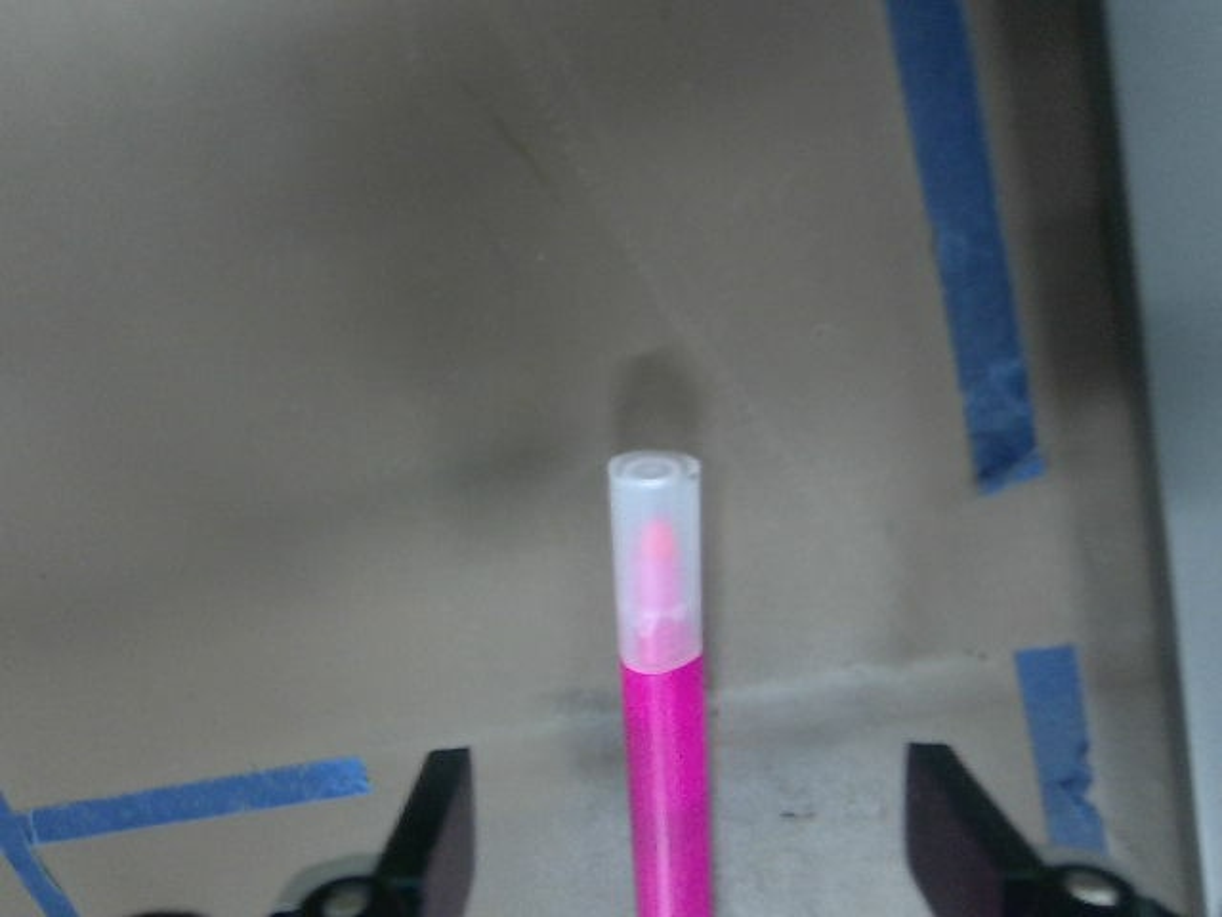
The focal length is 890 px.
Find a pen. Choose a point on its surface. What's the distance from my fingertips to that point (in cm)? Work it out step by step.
Where the fingertips would meet: at (684, 779), depth ≈ 16.0 cm
Pen: at (655, 486), depth ≈ 15.0 cm
Ahead = object depth − fingertip depth = 15.0 − 16.0 = -1.0 cm
Right of the fingertips ≈ -0.6 cm
Down from the fingertips ≈ -5.3 cm
Distance = √(ahead² + right² + down²) = √((-1.0)² + (-0.6)² + (-5.3)²) = 5.4 cm
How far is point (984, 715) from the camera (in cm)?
16.1
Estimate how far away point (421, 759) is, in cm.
18.8
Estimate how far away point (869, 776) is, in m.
0.170
